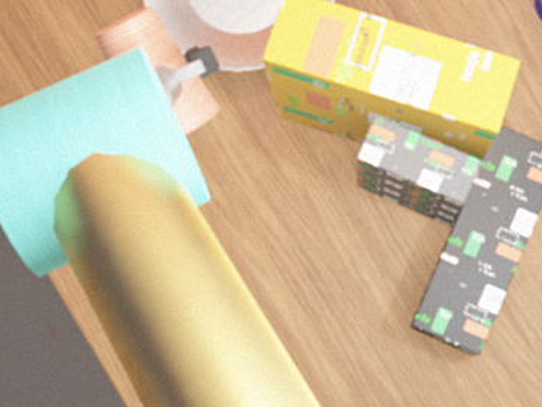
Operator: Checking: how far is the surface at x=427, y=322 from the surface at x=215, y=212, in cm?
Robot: Around 23.1 centimeters.
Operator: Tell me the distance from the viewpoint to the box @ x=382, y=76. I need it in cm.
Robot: 111.7 centimeters.
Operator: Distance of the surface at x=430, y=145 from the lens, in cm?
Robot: Looks like 118.5 centimeters.
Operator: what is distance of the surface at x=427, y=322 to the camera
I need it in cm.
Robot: It's roughly 128.1 centimeters from the lens.
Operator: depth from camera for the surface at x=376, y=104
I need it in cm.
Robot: 115.5 centimeters, roughly.
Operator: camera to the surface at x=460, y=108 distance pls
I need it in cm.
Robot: Approximately 111.1 centimeters.
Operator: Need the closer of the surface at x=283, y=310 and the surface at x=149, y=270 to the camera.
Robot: The closer one is the surface at x=149, y=270.
